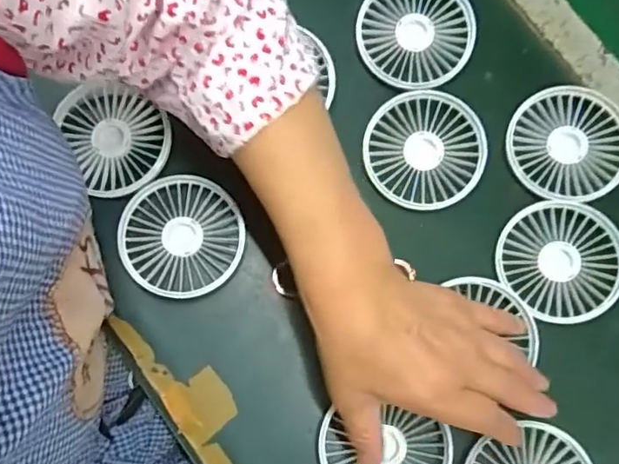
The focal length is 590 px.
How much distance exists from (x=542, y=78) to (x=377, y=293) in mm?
241

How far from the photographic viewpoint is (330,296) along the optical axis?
340 millimetres

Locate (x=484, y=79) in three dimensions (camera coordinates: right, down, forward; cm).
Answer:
(13.5, -11.7, 47.3)

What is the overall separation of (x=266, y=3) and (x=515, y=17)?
244 mm

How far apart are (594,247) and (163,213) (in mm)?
315

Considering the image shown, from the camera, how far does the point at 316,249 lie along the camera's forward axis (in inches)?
13.48

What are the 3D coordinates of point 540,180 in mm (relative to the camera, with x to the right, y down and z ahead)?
(171, -38, 450)

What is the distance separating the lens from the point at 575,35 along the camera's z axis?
0.48m

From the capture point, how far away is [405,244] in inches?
17.62

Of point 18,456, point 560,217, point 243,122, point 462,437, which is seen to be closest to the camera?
point 18,456

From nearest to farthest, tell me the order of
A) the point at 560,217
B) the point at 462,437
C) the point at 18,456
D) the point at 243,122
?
the point at 18,456 → the point at 243,122 → the point at 462,437 → the point at 560,217

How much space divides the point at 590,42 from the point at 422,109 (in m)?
0.15

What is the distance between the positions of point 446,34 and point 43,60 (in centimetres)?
29.8

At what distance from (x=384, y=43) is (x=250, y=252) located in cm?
19.4

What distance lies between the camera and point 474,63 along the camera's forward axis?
0.47 m

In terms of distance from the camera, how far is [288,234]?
13.53 inches

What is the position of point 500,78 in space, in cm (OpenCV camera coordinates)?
(14.8, -11.8, 47.4)

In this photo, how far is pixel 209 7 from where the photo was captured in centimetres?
30.6

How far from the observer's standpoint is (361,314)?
1.106ft

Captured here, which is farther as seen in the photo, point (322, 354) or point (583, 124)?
point (583, 124)

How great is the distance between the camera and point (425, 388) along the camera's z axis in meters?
0.33

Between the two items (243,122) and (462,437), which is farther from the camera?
(462,437)
